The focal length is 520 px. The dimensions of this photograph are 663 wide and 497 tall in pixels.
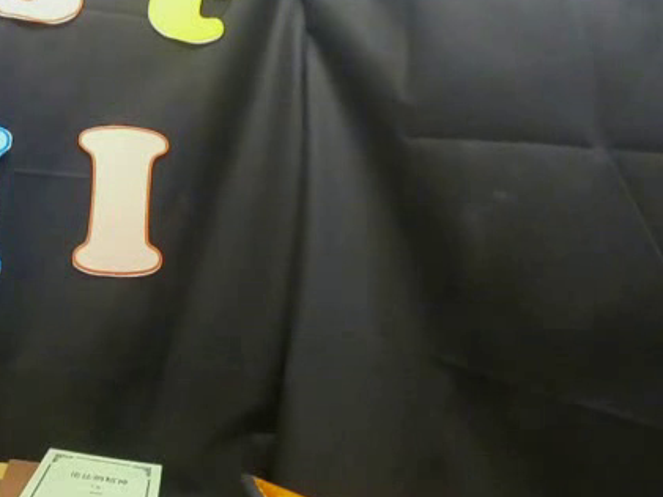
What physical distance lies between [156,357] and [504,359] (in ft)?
1.83

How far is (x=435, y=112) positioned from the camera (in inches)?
29.72

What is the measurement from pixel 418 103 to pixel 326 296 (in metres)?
0.38

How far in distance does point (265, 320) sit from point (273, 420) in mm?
213

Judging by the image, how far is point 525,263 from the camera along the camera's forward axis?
0.66m

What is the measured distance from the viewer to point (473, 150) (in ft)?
2.35

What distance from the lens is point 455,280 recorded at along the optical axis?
721 mm

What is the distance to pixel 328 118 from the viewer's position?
857 mm

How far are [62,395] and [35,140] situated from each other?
488 mm

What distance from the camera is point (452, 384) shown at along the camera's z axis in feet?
2.31

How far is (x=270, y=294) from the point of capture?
84.8 centimetres

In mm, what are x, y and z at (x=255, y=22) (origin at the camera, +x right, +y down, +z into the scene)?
(-106, -495, 887)

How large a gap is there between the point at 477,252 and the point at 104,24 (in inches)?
29.08

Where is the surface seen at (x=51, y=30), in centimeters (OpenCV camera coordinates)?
(-43.5, -44.3, 68.9)

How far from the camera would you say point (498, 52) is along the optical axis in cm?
69.3

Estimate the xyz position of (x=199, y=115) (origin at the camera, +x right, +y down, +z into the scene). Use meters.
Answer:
(-0.216, -0.265, 0.825)

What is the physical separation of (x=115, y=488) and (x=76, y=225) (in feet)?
1.53

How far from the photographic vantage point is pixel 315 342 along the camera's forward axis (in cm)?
81.4
